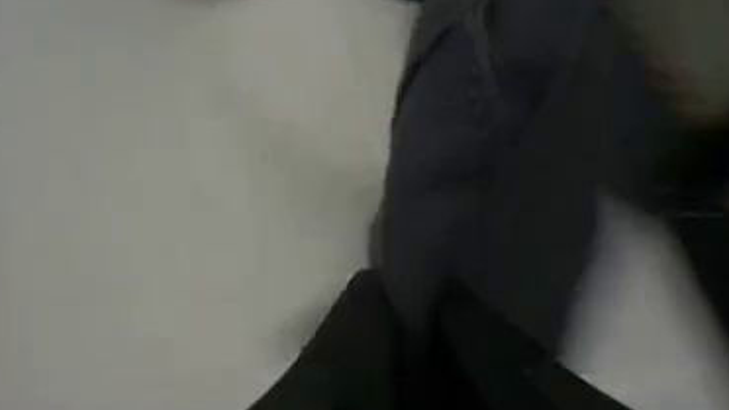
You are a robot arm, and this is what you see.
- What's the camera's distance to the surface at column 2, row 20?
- 616 mm
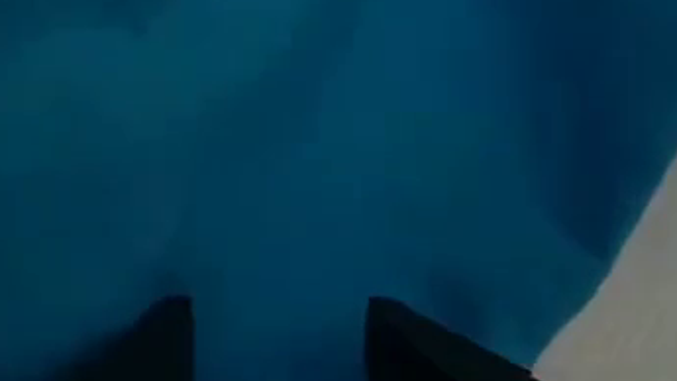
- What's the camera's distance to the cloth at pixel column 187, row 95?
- 118 mm
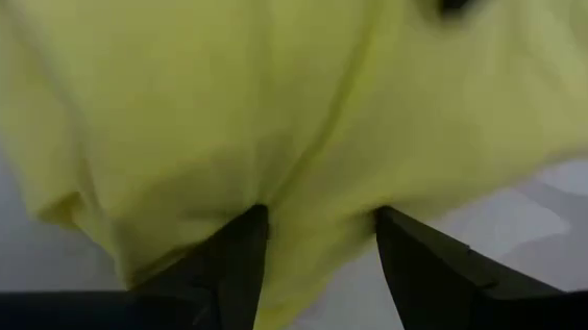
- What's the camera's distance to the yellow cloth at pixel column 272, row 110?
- 114 mm
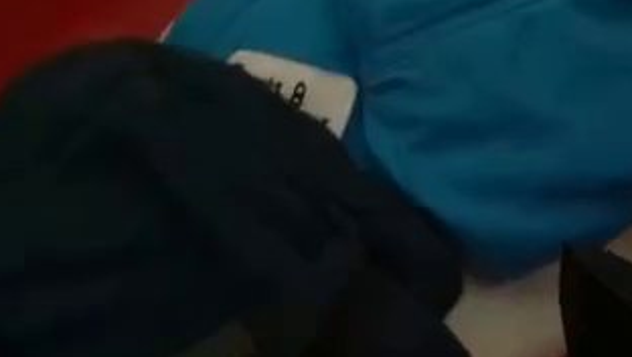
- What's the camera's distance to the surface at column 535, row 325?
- 230 mm
